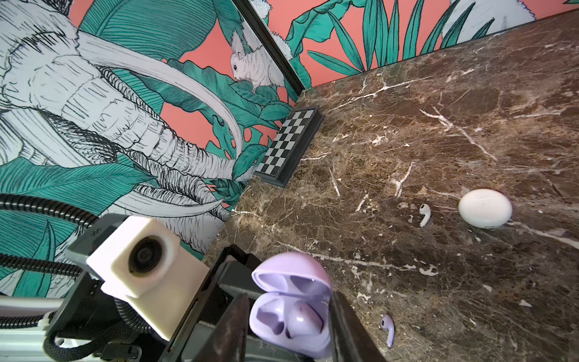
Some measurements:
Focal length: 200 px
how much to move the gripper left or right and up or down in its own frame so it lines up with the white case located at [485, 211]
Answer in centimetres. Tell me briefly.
Shift 25.2 centimetres to the right and 5.2 centimetres down.
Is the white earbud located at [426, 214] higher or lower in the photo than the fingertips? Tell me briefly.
The white earbud located at [426, 214] is higher in the photo.
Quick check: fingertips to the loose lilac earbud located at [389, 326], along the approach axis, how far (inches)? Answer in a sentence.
Along the tool axis, the loose lilac earbud located at [389, 326] sits beyond the tool tip by 3.9 inches.
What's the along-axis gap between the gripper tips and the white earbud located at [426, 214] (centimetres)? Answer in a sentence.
The approach-axis offset between the TCP and the white earbud located at [426, 214] is 19.2 centimetres.
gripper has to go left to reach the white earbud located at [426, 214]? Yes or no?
no
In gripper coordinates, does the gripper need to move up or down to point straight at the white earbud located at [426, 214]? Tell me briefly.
It's down in the gripper's frame.
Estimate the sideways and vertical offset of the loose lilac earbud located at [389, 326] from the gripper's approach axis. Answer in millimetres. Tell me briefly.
It's 137 millimetres to the right and 187 millimetres down.
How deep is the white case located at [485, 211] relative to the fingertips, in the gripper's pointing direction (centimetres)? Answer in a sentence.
The remaining forward travel before the fingers are even with the white case located at [485, 211] is 15.1 centimetres.
